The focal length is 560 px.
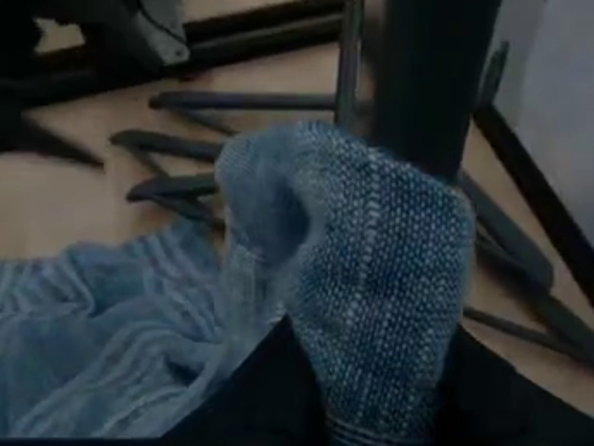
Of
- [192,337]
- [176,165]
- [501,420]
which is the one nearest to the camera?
[501,420]

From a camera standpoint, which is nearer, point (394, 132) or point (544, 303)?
point (394, 132)

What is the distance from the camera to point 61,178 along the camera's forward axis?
0.592 m

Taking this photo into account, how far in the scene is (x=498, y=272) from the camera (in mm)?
502

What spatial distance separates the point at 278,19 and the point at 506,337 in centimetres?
47.8

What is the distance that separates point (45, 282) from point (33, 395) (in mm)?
120

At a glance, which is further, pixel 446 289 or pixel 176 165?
pixel 176 165

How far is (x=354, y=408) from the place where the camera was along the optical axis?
0.074 meters

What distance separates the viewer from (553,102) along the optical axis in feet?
1.792

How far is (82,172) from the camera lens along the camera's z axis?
0.597 metres

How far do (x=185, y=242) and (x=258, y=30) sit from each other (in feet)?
1.090

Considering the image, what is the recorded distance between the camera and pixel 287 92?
651 mm

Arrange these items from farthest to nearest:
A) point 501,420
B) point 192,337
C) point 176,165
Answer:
1. point 176,165
2. point 192,337
3. point 501,420

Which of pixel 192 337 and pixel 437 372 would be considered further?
pixel 192 337

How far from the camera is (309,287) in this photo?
0.260ft

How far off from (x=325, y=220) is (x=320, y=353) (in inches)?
0.72

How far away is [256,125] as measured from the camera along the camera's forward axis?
2.023ft

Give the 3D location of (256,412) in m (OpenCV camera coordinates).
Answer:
(-0.005, 0.021, 0.062)

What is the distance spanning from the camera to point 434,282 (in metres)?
0.074

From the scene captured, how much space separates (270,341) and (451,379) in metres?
0.026

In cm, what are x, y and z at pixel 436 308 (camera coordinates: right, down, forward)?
(1.8, 1.1, 7.4)

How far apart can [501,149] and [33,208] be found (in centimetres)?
48.8

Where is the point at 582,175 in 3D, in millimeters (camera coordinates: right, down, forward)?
(273, -45, 532)
